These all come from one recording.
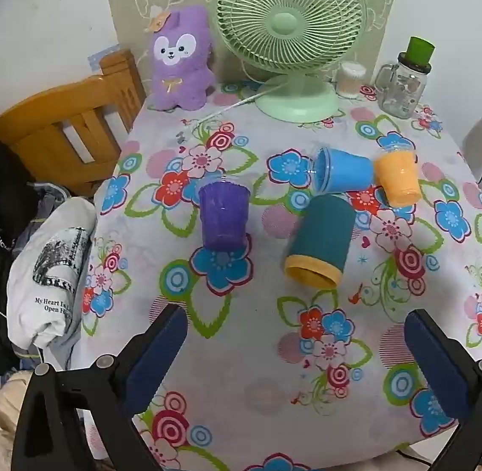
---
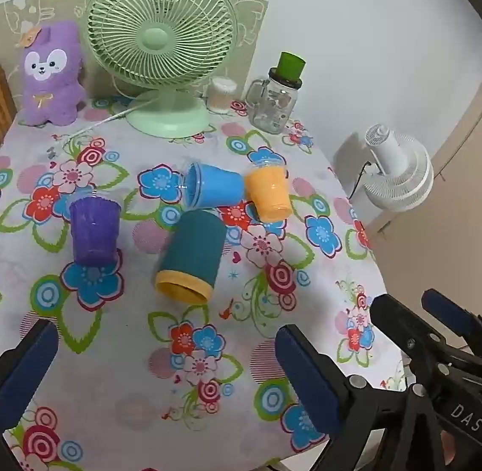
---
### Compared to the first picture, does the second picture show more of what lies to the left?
No

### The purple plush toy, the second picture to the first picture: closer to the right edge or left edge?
Right edge

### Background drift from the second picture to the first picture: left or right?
Right

